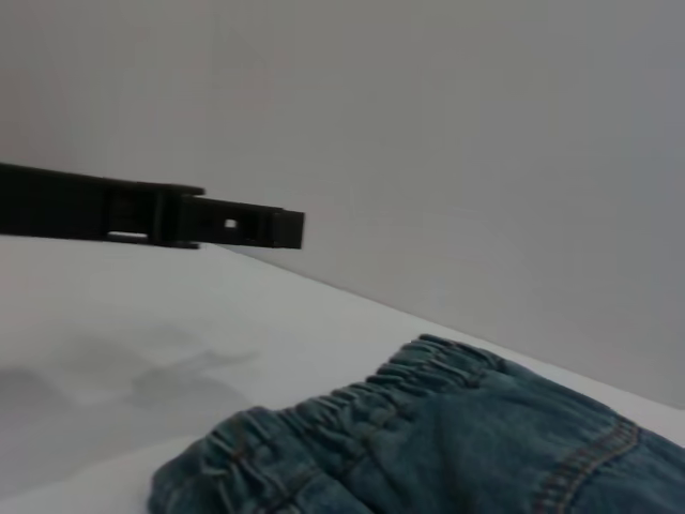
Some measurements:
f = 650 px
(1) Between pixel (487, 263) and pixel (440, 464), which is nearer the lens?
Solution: Pixel (440, 464)
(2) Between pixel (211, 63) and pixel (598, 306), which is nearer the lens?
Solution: Pixel (598, 306)
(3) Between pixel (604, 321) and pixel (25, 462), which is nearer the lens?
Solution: Pixel (25, 462)
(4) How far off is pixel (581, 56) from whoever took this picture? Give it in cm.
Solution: 41.4 cm
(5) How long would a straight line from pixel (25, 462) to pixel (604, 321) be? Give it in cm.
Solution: 35.3 cm
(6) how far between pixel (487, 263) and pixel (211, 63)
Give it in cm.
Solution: 32.4 cm
